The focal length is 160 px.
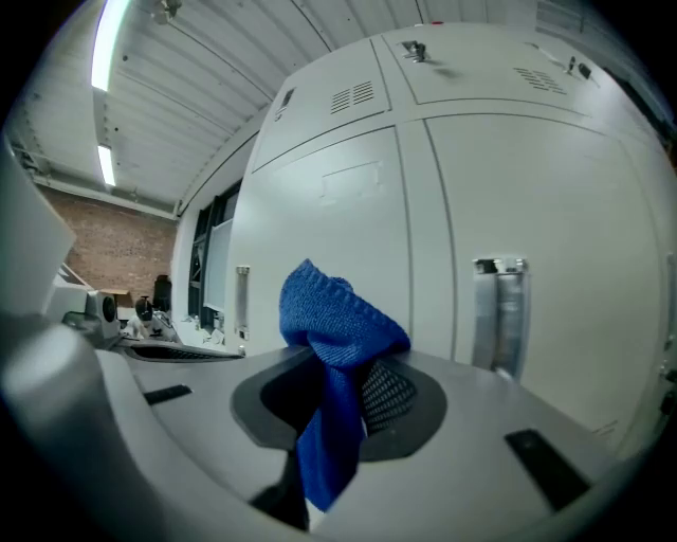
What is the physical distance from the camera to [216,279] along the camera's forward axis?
6.378 feet

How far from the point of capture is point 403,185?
121 millimetres

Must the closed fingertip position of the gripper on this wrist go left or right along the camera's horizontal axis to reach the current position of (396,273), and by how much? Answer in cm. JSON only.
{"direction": "right", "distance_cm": 4.9}

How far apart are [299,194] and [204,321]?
9.812 ft

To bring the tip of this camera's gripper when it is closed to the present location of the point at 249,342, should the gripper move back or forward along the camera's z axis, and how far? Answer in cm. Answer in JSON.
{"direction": "forward", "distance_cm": 9.0}

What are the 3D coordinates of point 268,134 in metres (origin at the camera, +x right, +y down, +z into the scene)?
(-0.148, -0.269, 0.256)

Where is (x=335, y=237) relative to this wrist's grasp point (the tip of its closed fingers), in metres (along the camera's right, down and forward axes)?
(0.003, -0.080, 0.040)

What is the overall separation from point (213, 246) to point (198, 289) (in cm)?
88.8

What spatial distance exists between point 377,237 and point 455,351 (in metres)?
0.105

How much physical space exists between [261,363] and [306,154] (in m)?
0.231

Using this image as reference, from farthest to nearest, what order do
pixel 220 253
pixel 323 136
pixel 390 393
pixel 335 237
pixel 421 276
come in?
pixel 220 253
pixel 323 136
pixel 335 237
pixel 421 276
pixel 390 393

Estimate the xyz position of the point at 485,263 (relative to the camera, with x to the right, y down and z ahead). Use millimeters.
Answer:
(99, -2, 88)

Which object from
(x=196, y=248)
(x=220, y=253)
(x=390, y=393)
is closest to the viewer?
(x=390, y=393)

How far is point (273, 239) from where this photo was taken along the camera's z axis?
190mm

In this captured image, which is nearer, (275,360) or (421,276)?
(275,360)

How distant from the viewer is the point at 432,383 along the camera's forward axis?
0.160 feet

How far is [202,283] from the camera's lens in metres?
2.109

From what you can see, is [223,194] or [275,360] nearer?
[275,360]

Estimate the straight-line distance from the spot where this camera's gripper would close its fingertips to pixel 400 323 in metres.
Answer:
0.053

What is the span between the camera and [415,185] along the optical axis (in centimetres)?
11.6

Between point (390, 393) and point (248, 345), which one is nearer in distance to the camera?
point (390, 393)

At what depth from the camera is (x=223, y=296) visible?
69.47 inches

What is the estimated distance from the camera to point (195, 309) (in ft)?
7.451

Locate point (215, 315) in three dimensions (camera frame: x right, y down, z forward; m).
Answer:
(-2.033, 0.806, 2.143)

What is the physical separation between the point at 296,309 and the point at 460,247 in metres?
0.115

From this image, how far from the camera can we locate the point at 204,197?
2.236m

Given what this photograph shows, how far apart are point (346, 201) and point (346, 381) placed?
0.143m
